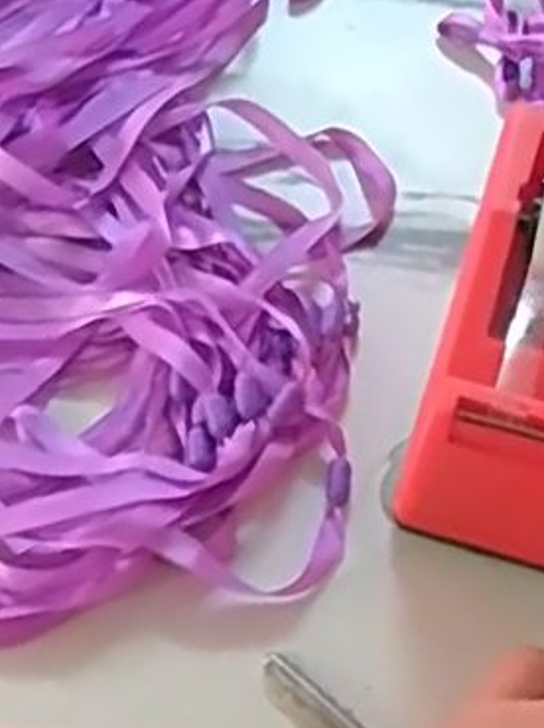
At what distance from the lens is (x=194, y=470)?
0.395m

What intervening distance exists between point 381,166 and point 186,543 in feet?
0.638

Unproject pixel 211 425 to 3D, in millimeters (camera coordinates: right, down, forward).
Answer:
(-20, 20, 407)

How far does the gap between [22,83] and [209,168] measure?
89mm

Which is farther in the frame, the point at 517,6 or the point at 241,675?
the point at 517,6

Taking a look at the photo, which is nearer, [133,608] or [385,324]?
[133,608]

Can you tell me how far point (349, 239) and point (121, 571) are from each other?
0.556 feet

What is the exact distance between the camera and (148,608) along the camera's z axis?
0.382 meters

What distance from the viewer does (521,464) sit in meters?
0.349

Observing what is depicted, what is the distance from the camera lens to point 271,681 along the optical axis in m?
0.365

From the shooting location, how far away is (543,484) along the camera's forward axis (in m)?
0.351

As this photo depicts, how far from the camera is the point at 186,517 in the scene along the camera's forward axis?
15.03 inches

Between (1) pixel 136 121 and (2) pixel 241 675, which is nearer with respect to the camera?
(2) pixel 241 675

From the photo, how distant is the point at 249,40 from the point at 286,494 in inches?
9.68

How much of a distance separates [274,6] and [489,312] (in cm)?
25.4

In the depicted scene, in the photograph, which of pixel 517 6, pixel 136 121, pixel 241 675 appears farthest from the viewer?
pixel 517 6

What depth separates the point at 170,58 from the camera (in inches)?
21.11

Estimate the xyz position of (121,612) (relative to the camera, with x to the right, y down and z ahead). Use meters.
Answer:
(-0.047, 0.077, 0.381)

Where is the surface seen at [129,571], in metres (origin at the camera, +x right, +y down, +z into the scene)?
(-0.044, 0.064, 0.380)

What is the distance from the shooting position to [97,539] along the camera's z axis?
37.6cm

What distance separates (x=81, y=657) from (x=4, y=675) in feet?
0.076

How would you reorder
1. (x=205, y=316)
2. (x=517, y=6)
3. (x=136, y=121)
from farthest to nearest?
(x=517, y=6) → (x=136, y=121) → (x=205, y=316)

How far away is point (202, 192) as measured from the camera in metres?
0.487
